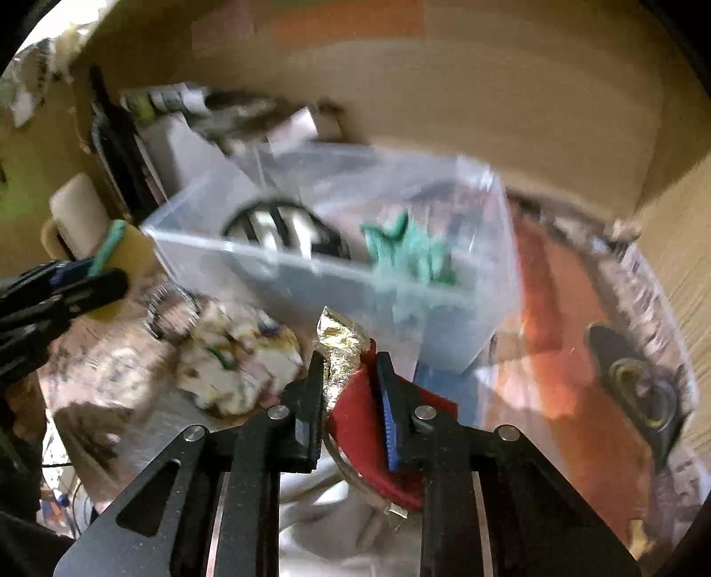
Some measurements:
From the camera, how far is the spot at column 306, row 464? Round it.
That's 6 centimeters.

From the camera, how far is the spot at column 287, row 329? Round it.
That's 18 centimeters.

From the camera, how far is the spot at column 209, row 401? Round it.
That's 13 centimeters.

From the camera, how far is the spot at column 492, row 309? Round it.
That's 11 centimeters.

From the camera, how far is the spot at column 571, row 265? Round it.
That's 22 centimeters.

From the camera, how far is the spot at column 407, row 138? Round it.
That's 31 centimeters.

